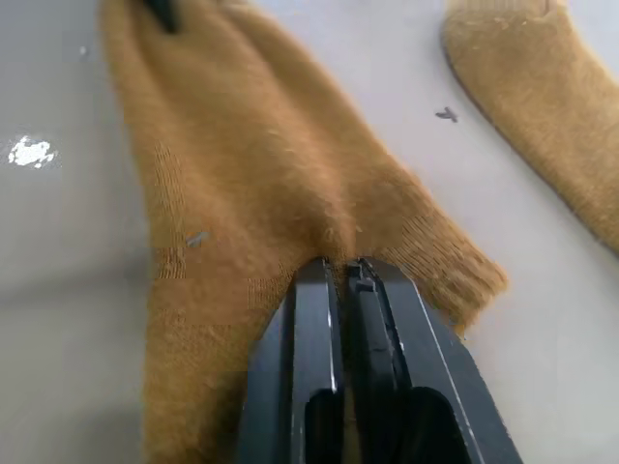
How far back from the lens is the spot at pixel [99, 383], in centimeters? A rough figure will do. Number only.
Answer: 8
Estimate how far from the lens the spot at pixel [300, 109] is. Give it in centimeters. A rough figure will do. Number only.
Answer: 12
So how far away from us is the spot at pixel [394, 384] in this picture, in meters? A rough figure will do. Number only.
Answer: 0.06
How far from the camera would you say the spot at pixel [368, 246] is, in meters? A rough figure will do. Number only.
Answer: 0.10
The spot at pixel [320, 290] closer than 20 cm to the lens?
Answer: Yep
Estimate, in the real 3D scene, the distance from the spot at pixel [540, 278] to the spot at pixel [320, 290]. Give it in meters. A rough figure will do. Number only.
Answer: 0.08
